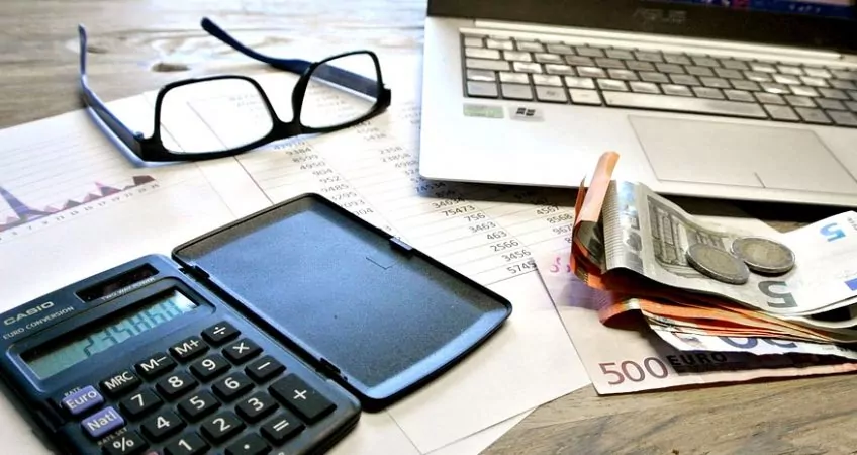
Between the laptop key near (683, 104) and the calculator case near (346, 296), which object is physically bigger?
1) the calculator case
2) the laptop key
1)

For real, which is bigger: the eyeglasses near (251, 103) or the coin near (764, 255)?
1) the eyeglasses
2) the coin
1)

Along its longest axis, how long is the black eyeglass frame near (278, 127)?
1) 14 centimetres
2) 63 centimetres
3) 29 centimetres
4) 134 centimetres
1)

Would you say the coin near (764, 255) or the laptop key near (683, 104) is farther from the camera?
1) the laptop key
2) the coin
1)

